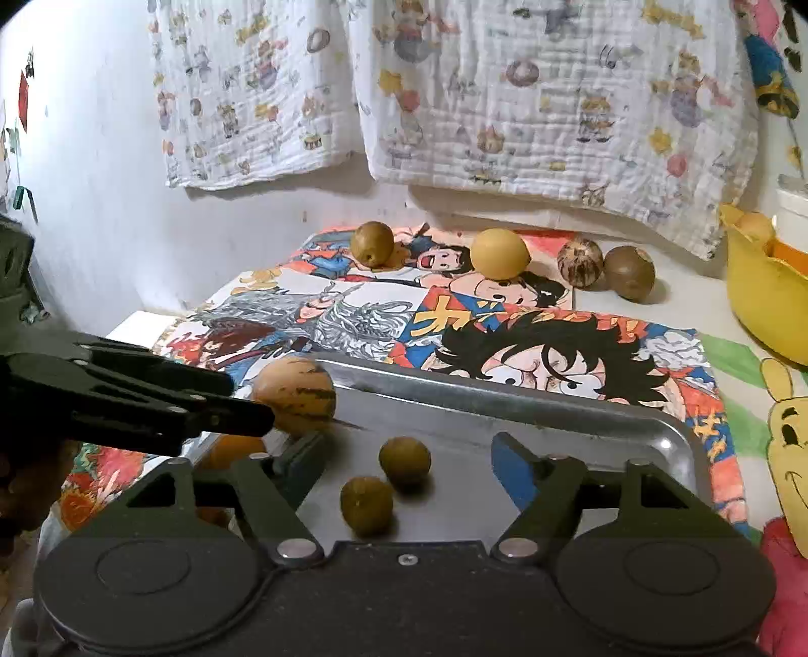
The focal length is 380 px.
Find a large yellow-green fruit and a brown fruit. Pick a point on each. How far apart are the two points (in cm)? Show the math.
Large yellow-green fruit: pixel (500, 256), depth ≈ 36.5 cm
Brown fruit: pixel (629, 270), depth ≈ 31.6 cm
Offset in the image plane ≈ 12.3 cm
Depth offset = 36.5 − 31.6 = 4.9 cm
Total distance = √(offset in the image plane² + depth offset²) = √(12.3² + 4.9²) = 13.2 cm
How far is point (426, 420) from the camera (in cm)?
24.2
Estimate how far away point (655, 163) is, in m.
0.302
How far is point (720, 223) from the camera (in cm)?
29.7
